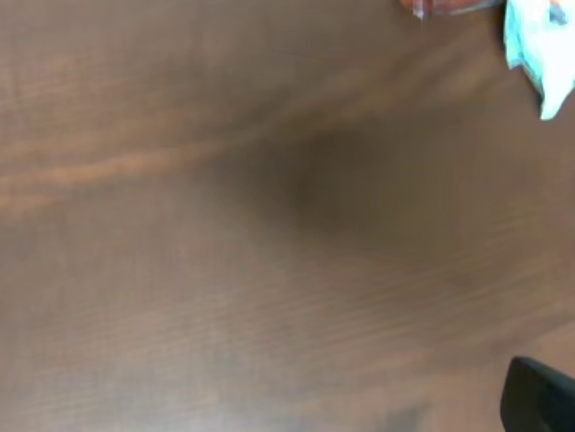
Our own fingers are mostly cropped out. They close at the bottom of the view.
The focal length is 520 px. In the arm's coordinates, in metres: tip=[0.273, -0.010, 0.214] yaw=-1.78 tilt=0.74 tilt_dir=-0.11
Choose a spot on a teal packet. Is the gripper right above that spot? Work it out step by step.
Teal packet: at (558, 34)
Spot straight below the gripper: (262, 398)
Gap right in the image: about 0.184 m
Gap up in the image: about 0.211 m
Image right, in the arm's axes = (cos(yaw), sin(yaw)) = (cos(-1.78), sin(-1.78)) = (-0.208, -0.978)
Image up, in the arm's axes = (-sin(yaw), cos(yaw)) = (0.978, -0.208)
Move = gap right * image right + gap up * image up = 0.184 * (-0.208, -0.978) + 0.211 * (0.978, -0.208) = (0.168, -0.224) m
New position = tip + move = (0.273, -0.010) + (0.168, -0.224) = (0.441, -0.234) m
Length of the move = sqrt(0.168^2 + (-0.224)^2) = 0.280 m
Lined up (within 0.02 m)? 0.280 >= 0.02, so no
